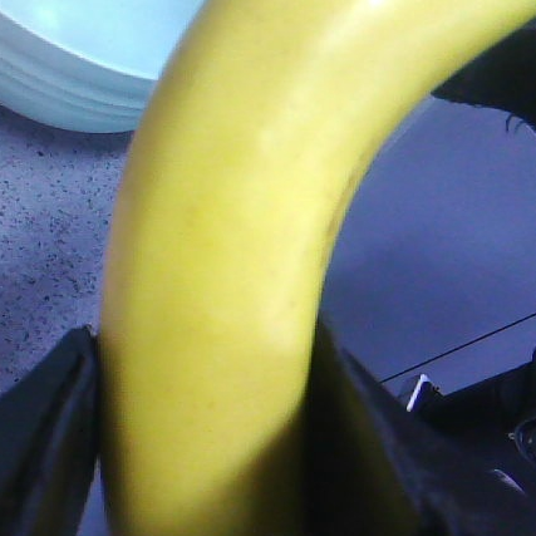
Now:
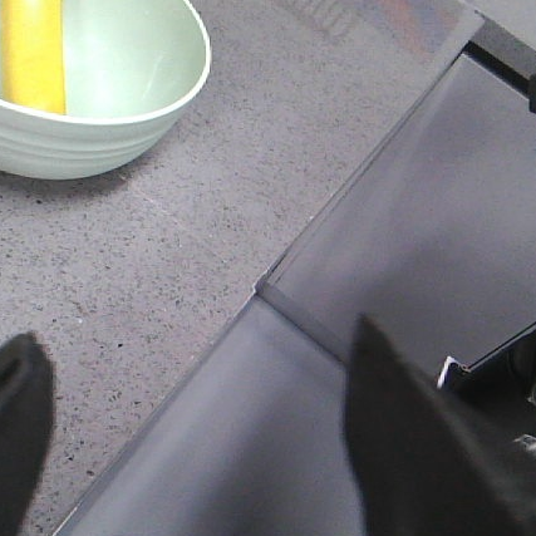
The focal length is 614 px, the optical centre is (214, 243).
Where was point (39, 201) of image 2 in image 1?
[41, 153]
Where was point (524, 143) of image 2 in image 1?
[510, 162]
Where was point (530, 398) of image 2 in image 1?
[511, 435]
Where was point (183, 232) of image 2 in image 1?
hidden
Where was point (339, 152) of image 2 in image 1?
hidden
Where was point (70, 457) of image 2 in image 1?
hidden
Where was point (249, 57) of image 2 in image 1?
hidden
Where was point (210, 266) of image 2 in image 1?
hidden
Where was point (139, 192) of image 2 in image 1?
hidden
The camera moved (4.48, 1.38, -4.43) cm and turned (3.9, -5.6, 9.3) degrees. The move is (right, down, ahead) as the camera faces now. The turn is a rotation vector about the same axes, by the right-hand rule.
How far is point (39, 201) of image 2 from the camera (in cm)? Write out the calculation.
Same point in image 1: (41, 153)
Lens distortion: small
Without the rotation = (41, 153) rotated by (-3.9, 5.6, -9.3) degrees = (96, 220)
Disparity in x = 96 - 39 = 57 px
Pixels from centre = 96 - 214 = -118 px
Depth = (focal length * move right - pixels from centre * move ahead) / disparity = (614 * 4.48 - (-118) * (-4.43)) / 57 = (2750.72 - 522.74) / 57 = 2227.98 / 57 = 39.1 cm
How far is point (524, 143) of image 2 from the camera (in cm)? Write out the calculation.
Same point in image 1: (510, 162)
Lens distortion: small
Without the rotation = (510, 162) rotated by (-3.9, 5.6, -9.3) degrees = (570, 147)
Disparity in x = 570 - 524 = 46 px
Pixels from centre = 570 - 214 = 356 px
Depth = (focal length * move right - pixels from centre * move ahead) / disparity = (614 * 4.48 - 356 * (-4.43)) / 46 = (2750.72 - (-1577.08)) / 46 = 4327.8 / 46 = 94.1 cm
